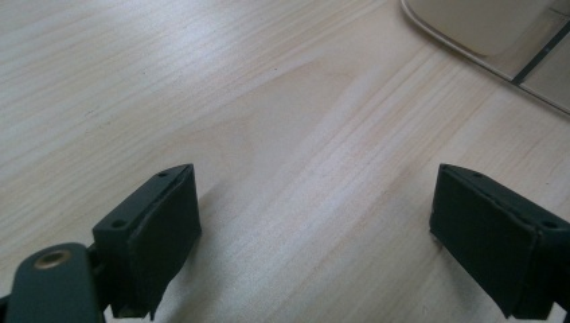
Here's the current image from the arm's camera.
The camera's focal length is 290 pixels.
Distance from point <238, 241> to point <241, 133>, in m?
Answer: About 0.053m.
How far does the camera sit from point <180, 53>, in m?
Answer: About 0.170m.
Point <471, 96> is how far from the camera, in m?
Answer: About 0.163m.
